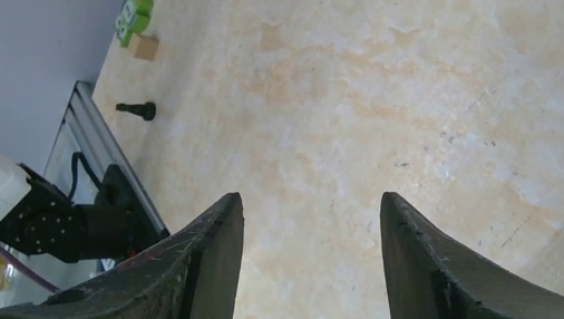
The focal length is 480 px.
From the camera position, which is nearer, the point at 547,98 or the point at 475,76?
the point at 547,98

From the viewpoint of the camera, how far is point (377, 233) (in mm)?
340

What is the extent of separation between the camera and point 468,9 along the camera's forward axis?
0.30 m

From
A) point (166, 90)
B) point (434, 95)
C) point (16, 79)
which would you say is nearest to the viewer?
point (434, 95)

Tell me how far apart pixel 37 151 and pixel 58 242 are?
36.4 centimetres

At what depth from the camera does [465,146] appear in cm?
29.4

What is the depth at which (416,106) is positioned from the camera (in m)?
0.32

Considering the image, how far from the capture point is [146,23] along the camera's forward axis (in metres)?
0.63

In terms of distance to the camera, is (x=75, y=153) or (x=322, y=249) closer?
(x=322, y=249)

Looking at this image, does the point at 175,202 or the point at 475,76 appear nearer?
the point at 475,76

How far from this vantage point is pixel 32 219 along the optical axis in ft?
1.62

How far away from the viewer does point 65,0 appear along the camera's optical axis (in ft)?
2.30

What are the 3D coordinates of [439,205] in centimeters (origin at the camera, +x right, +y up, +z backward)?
(10.2, -3.0, -30.5)

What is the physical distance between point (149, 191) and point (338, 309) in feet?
1.01

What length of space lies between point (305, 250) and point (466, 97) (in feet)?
0.57

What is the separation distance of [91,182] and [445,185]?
1.757ft

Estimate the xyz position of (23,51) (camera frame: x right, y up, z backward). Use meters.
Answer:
(-0.370, 0.156, -0.717)

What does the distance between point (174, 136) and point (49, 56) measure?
0.32 m

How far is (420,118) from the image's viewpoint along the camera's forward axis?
1.049 ft

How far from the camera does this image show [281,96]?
1.402ft

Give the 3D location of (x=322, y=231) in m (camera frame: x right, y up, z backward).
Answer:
(0.033, -0.056, -0.378)

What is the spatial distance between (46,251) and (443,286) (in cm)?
50.8

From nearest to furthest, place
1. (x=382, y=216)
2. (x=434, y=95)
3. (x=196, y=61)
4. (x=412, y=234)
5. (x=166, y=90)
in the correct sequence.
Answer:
(x=412, y=234), (x=382, y=216), (x=434, y=95), (x=196, y=61), (x=166, y=90)
